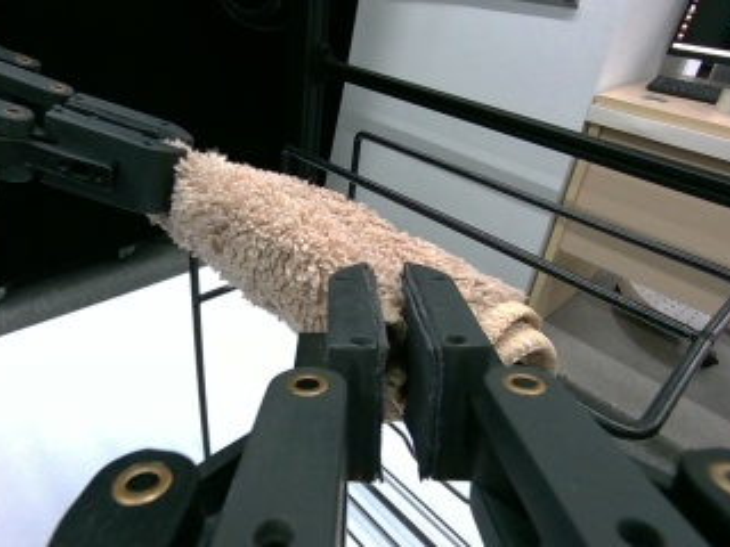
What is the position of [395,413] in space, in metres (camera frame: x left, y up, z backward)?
(-0.006, -0.027, -0.095)

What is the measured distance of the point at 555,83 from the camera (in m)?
1.213

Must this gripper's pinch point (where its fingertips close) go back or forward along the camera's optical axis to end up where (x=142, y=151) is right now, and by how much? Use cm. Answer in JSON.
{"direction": "forward", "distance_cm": 3.4}

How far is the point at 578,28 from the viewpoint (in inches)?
45.07

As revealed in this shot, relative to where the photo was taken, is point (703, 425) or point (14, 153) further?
point (703, 425)

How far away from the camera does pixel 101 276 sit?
1.575 meters

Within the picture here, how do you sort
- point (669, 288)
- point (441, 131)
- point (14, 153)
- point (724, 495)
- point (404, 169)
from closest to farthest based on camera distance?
point (724, 495), point (14, 153), point (669, 288), point (441, 131), point (404, 169)

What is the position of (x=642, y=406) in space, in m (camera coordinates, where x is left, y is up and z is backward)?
(-0.739, -0.357, -1.348)

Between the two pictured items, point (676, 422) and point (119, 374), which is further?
point (676, 422)

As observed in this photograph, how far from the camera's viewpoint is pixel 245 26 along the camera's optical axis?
4.446 ft

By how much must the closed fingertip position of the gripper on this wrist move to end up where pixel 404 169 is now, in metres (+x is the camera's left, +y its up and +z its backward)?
(-0.125, 0.348, -1.516)

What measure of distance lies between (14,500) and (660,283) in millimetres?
1338

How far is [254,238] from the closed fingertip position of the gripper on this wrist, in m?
0.047

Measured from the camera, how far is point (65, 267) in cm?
149.9

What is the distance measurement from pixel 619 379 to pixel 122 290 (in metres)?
1.514

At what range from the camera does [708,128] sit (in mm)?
1052

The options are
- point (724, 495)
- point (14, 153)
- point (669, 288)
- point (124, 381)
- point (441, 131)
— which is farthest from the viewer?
point (441, 131)

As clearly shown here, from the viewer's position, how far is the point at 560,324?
5.331 ft

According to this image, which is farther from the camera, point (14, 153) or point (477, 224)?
point (477, 224)

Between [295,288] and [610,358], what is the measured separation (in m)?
1.585

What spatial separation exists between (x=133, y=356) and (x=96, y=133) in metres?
0.371

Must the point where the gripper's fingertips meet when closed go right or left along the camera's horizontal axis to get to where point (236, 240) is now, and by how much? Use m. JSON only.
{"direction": "left", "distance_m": 0.042}

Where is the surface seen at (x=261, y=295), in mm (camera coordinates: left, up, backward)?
(31, -6, -144)

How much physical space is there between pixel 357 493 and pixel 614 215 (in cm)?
114.1

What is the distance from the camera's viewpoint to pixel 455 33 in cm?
133.9

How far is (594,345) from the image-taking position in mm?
1552

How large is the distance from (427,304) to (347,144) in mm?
1742
